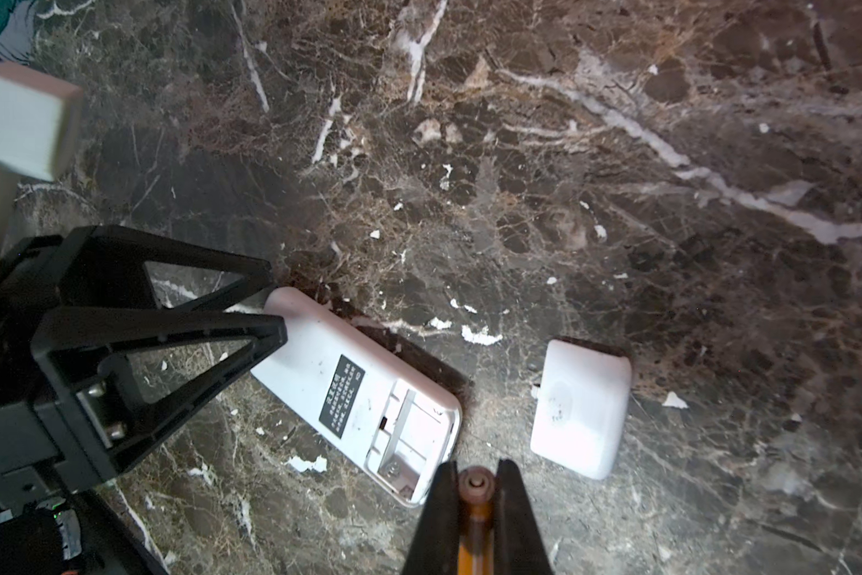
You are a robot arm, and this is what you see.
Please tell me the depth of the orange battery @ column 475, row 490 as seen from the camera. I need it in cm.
8.2 centimeters.
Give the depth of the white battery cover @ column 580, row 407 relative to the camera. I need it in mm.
156 millimeters.
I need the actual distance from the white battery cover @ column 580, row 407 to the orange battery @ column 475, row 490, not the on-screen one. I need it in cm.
8.7 centimeters.
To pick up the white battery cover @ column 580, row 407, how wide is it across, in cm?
3.6 centimeters.
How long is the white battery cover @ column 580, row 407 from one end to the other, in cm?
5.1 centimeters.
